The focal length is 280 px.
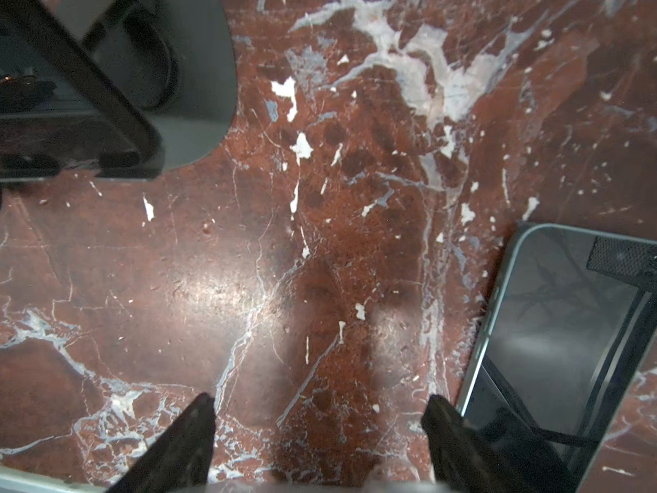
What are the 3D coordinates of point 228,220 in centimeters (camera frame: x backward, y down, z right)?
(-13.7, -1.2, -5.0)

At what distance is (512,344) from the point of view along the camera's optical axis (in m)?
0.141

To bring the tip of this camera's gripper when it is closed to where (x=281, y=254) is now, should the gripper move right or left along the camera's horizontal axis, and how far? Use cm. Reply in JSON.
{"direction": "left", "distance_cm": 1.9}

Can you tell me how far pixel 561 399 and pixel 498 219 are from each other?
3.67 inches

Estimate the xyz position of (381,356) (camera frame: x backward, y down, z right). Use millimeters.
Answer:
(-150, 55, 28)

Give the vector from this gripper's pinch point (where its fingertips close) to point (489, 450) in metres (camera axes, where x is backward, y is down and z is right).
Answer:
(0.024, -0.004, 0.045)

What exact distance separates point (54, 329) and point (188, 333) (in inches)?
3.17

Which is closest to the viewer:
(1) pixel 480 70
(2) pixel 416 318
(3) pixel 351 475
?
(1) pixel 480 70

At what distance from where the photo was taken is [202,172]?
13.2 cm

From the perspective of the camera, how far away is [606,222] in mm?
134

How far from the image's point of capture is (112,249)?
0.142 meters

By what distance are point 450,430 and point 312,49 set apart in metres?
0.140

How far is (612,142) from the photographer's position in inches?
4.97

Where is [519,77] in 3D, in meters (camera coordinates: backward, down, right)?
(-0.121, -0.067, 0.080)

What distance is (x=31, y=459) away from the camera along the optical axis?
17.4 cm

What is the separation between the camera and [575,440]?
0.150 metres

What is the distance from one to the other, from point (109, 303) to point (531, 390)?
0.228 metres

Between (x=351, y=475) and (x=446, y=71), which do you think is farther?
(x=351, y=475)

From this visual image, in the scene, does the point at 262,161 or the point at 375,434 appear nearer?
the point at 262,161

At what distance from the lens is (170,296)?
5.77 inches

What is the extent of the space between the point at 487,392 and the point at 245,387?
129mm

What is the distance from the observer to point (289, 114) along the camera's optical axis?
0.413ft

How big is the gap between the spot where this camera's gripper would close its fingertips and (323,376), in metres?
0.062

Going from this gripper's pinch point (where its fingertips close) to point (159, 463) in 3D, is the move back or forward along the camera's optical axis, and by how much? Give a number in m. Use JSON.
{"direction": "back", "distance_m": 0.030}

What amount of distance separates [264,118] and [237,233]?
0.053m

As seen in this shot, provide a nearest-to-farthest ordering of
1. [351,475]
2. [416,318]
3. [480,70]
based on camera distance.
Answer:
[480,70] < [416,318] < [351,475]

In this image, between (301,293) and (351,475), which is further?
(351,475)
